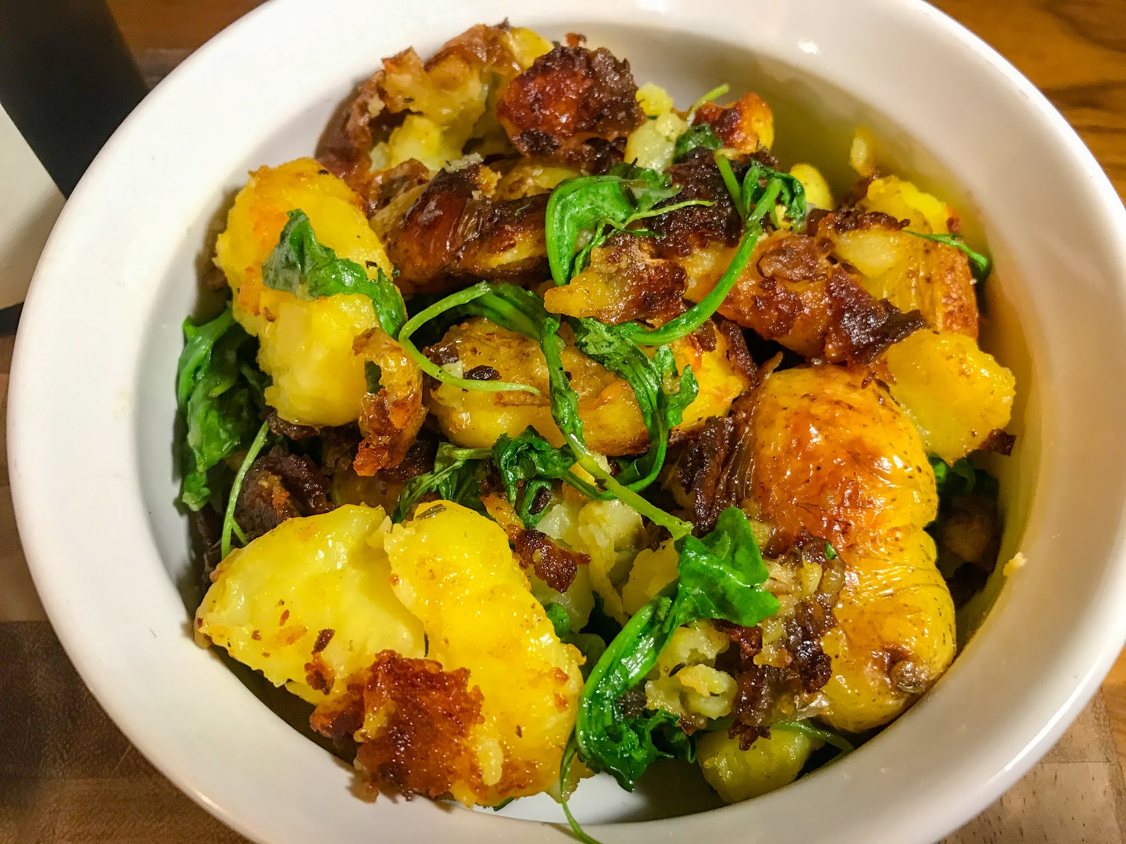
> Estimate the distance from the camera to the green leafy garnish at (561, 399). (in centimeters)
The camera is 16.5 centimeters from the green leafy garnish at (561, 399).
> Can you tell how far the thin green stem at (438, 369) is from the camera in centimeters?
It's about 16.8 centimeters away.
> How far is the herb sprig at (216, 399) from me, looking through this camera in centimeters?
Looks like 19.0 centimeters.
